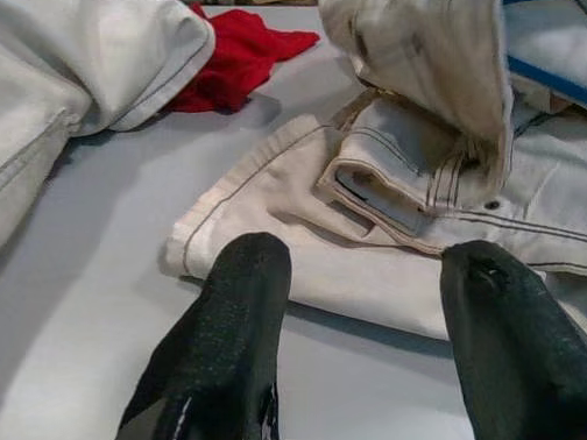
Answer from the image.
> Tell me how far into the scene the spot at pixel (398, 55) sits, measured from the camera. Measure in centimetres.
25.8 cm.
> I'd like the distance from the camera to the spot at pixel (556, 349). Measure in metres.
0.060 m.
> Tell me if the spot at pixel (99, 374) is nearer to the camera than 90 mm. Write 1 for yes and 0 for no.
0
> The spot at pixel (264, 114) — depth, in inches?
15.0 in.
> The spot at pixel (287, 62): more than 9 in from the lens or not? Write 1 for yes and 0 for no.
1
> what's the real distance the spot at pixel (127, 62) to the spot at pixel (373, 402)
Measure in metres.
0.258 m.
